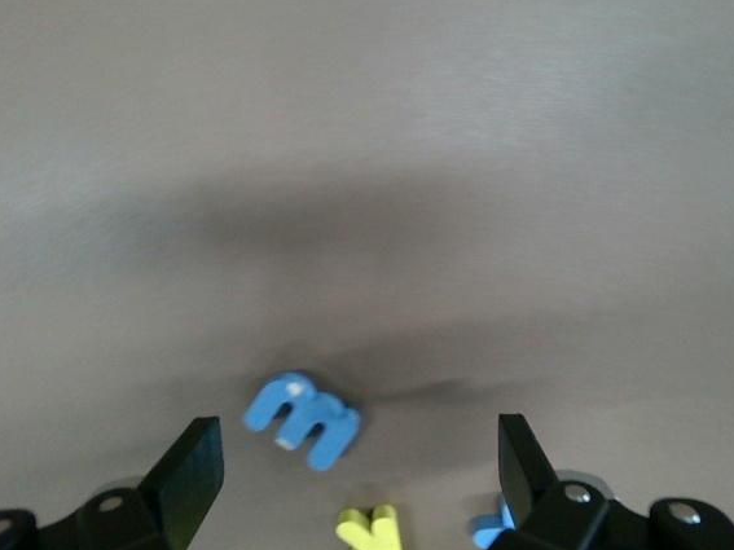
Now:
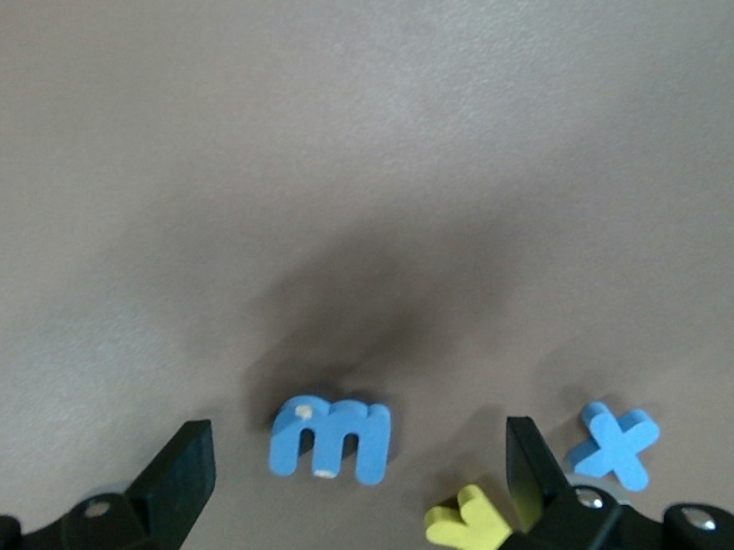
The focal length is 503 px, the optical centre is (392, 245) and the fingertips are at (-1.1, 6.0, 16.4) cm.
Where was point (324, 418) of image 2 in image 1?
[307, 401]
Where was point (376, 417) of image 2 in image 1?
[347, 419]
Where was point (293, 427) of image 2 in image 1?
[279, 396]
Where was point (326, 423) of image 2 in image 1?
[306, 405]
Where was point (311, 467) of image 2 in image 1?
[276, 433]
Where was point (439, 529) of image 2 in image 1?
[348, 529]
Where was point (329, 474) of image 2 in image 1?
[288, 445]
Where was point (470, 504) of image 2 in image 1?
[383, 520]
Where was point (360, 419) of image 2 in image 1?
[334, 416]
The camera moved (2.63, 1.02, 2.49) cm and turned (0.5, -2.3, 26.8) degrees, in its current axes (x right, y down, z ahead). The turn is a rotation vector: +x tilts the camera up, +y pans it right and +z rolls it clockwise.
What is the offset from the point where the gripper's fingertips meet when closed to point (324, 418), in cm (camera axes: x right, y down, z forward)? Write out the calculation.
Same point in image 1: (307, 401)
Lens distortion: small
Corrected for the turn = (307, 401) rotated by (-0.5, 2.3, -26.8) degrees = (407, 422)
Shift in x = 407 - 324 = 83 px
Pixels from centre = 407 - 392 = 15 px
Depth = (focal length × move right - pixels from centre × move ahead) / shift = (503 × 2.63 - 15 × 2.49) / 83 = (1322.89 - 37.35) / 83 = 1285.54 / 83 = 15.5 cm
Right of the camera = (x - centre x) × depth / focal length = (324 - 392) × 15.5 / 503 = -2.1 cm
Down from the camera = (y - centre y) × depth / focal length = (418 - 245) × 15.5 / 503 = 5.3 cm
Offset = (right, down, depth) - fingertips = (-2.1, 5.3, 15.5) - (-1.1, 6.0, 16.4) = (-1.0, -0.7, -0.9) cm
Would closing now pinch that exact spot? yes
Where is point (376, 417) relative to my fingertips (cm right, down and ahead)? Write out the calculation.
Same point in image 1: (347, 419)
Lens distortion: small
Corrected for the turn = (347, 419) rotated by (-0.5, 2.3, -26.8) degrees = (451, 421)
Shift in x = 451 - 376 = 75 px
Pixels from centre = 451 - 392 = 59 px
Depth = (focal length × move right - pixels from centre × move ahead) / shift = (503 × 2.63 - 59 × 2.49) / 75 = (1322.89 - 146.91) / 75 = 1175.98 / 75 = 15.7 cm
Right of the camera = (x - centre x) × depth / focal length = (376 - 392) × 15.7 / 503 = -0.5 cm
Down from the camera = (y - centre y) × depth / focal length = (417 - 245) × 15.7 / 503 = 5.4 cm
Offset = (right, down, depth) - fingertips = (-0.5, 5.4, 15.7) - (-1.1, 6.0, 16.4) = (0.6, -0.6, -0.7) cm
Would closing now pinch that exact spot? yes
